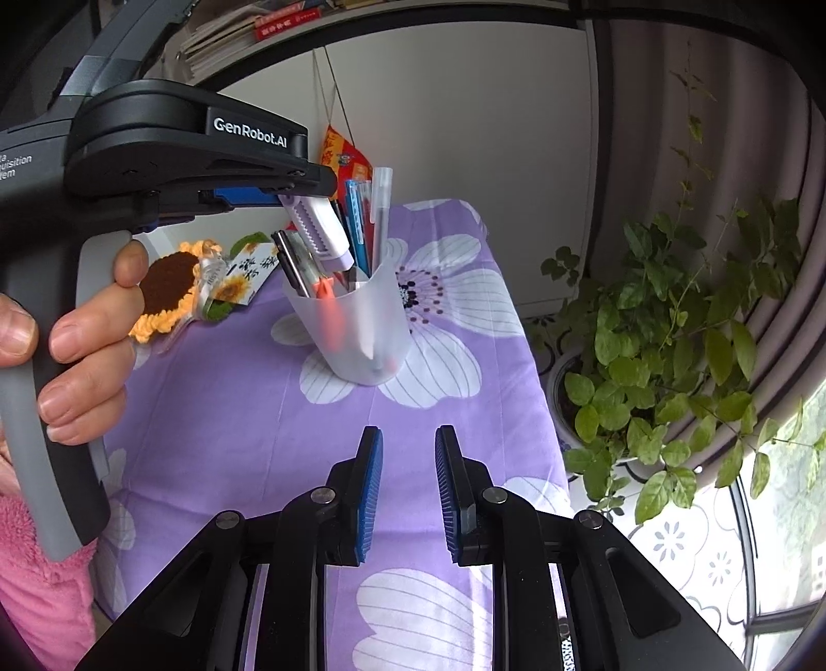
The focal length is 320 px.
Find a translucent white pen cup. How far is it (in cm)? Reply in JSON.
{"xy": [360, 332], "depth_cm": 20.6}
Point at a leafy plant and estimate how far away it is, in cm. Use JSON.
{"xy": [669, 350], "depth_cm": 34.9}
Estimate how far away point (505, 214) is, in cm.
67.0
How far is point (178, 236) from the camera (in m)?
0.620
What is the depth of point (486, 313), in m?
0.277
